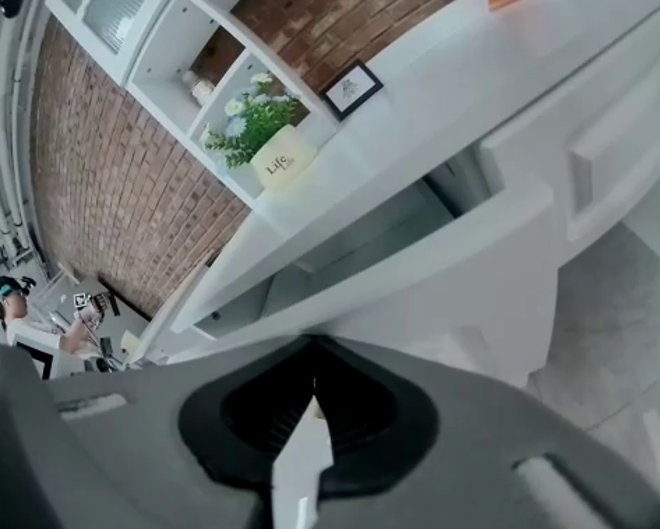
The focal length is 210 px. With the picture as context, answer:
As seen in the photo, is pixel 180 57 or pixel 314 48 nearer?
pixel 180 57

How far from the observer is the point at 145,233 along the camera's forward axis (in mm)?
999

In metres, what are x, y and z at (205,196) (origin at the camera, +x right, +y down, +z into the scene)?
(-0.565, -0.297, 0.827)

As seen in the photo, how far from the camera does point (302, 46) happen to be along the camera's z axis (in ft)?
1.45

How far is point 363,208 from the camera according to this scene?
0.11 meters

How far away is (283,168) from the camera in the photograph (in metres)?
0.32

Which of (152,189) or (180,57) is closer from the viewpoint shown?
(180,57)

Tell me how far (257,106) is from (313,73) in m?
0.44

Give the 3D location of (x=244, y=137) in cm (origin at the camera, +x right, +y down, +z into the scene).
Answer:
(-13.5, -19.8, 27.8)

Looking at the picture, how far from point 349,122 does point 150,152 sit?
3.082 ft

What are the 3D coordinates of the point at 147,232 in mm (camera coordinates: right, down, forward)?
(-1085, -151, 991)

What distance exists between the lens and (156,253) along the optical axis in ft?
3.61

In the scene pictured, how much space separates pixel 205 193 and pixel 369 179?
95.8 cm

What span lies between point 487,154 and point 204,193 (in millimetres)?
1013

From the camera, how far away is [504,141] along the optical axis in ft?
0.26

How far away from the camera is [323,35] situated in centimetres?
41.8

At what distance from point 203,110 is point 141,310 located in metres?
2.22

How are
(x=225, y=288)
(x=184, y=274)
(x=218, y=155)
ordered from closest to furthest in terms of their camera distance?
(x=225, y=288) < (x=218, y=155) < (x=184, y=274)

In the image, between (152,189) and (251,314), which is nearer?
(251,314)

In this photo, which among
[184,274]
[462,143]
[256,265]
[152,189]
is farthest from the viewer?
[184,274]

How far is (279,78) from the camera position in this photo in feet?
0.98

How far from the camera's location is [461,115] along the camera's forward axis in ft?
0.26

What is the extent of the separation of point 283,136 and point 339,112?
0.32 meters
